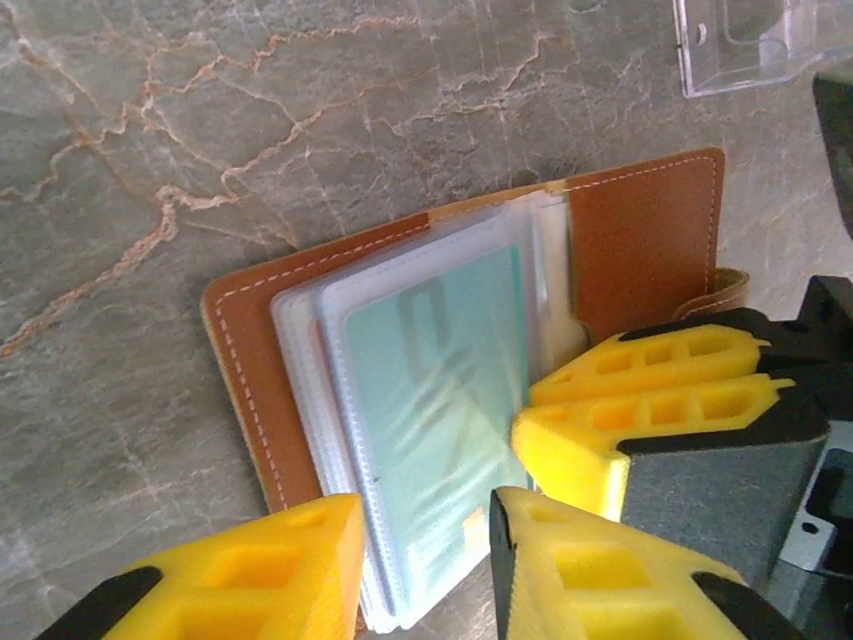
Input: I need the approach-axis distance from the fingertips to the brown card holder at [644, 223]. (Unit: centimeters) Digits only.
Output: 9.1
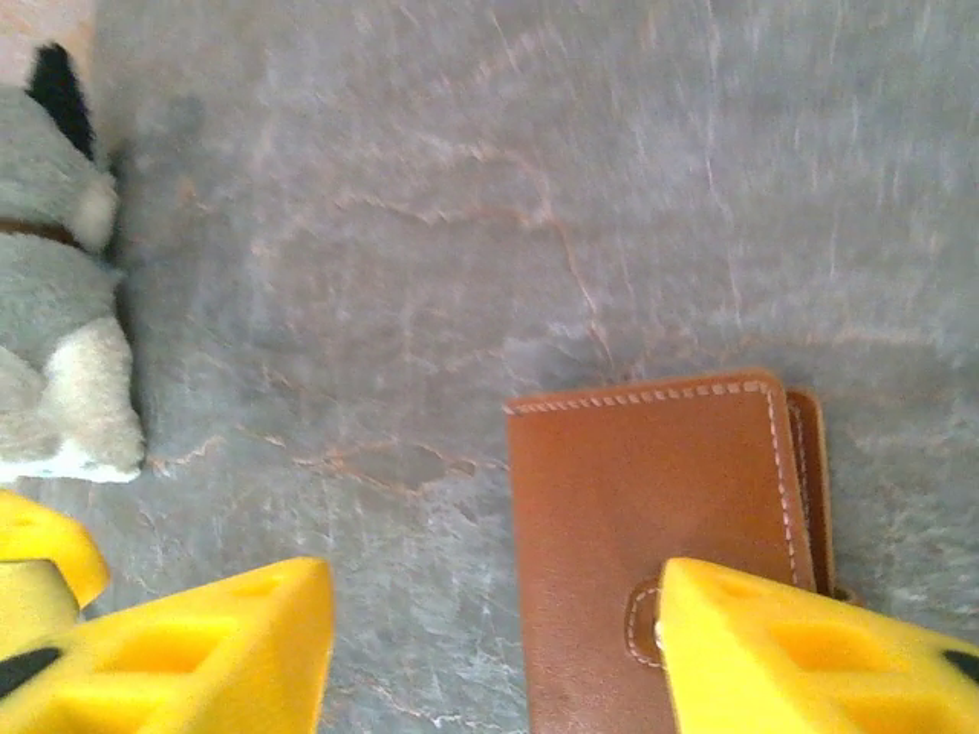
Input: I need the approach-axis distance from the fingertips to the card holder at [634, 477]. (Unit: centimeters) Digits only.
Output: 3.7
